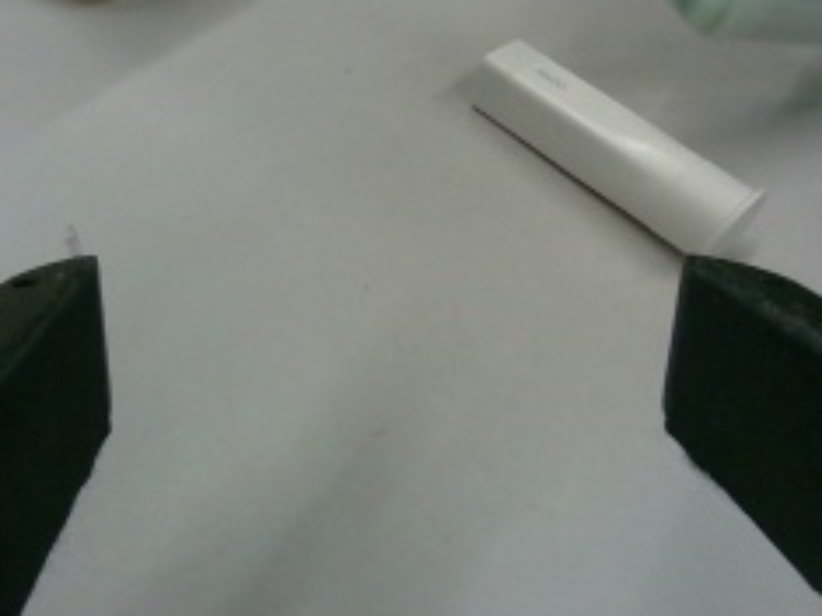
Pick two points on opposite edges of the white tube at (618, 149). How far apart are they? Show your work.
Physical span ≈ 2.6 cm
Opposite edges: (591, 192), (640, 115)
Span in pixels = √((640 - 591)² + (192 - 115)²) = 91 px
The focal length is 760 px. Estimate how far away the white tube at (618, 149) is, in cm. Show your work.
Distance = focal length × physical span / span in pixels = 760 × 2.6 / 91 = 21.7 cm
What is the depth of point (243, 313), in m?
0.191
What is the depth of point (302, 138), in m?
0.235
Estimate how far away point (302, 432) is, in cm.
17.3
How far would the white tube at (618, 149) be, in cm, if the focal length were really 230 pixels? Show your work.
Distance = focal length × physical span / span in pixels = 230 × 2.6 / 91 = 6.6 cm
